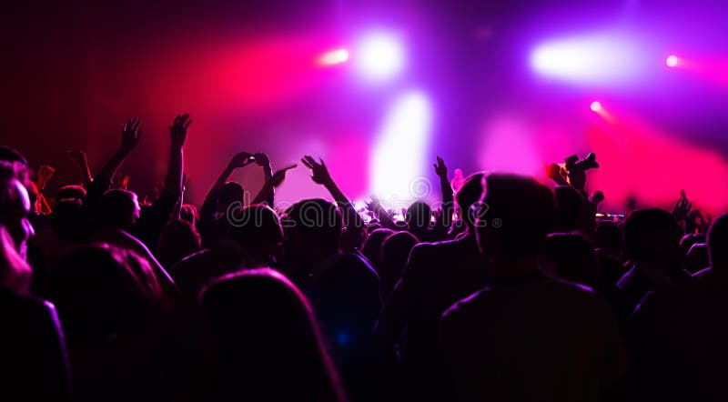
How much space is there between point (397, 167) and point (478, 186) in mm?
11822

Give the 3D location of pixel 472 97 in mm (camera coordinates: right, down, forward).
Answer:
(2801, -2661, 13453)

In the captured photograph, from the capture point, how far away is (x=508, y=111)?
13.5 m

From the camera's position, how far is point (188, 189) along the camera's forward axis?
1033 cm

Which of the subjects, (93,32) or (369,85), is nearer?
(93,32)

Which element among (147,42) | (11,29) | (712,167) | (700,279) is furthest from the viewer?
(712,167)

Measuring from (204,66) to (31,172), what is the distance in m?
9.20

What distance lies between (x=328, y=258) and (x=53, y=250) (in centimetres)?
157

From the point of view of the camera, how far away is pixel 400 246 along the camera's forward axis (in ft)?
10.6

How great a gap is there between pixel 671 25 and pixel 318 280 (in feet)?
39.2

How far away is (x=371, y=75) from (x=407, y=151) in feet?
7.50

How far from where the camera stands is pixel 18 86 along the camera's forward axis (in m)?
8.05

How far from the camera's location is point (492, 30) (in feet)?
41.3

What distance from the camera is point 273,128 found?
11969 millimetres

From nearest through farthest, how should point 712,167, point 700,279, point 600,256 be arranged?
point 700,279, point 600,256, point 712,167

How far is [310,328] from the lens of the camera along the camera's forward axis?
1279 mm

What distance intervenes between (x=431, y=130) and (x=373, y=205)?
936 centimetres

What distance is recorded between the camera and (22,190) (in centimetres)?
176

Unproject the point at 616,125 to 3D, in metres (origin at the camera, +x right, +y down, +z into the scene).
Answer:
(6.35, -1.91, 13.14)

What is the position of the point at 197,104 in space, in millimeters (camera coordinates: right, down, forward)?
(-3431, -2002, 10789)

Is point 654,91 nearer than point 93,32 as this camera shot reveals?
No

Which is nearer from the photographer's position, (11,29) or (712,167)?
(11,29)

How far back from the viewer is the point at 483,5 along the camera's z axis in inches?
477
